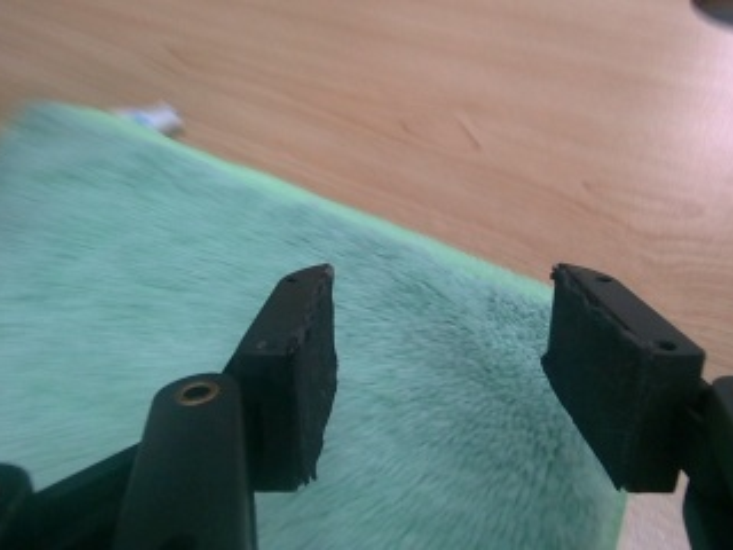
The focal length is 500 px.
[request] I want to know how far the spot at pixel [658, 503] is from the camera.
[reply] 9.3cm
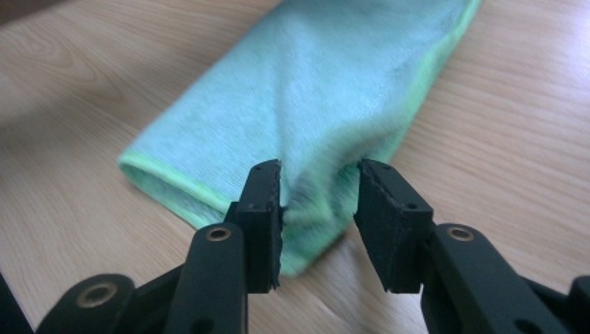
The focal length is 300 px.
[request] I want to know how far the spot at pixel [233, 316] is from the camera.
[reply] 4.7cm
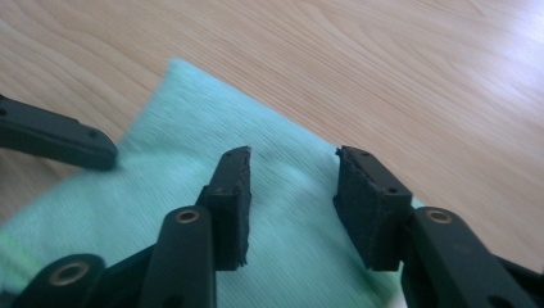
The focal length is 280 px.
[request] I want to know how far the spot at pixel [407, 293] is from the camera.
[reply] 6.5cm
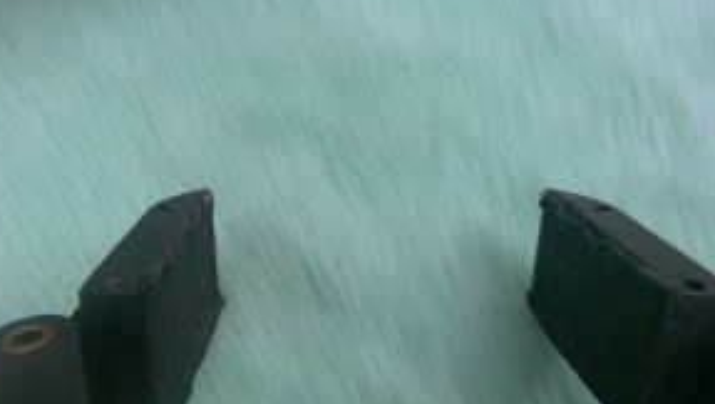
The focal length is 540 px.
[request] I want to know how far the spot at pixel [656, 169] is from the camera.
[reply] 12.9cm
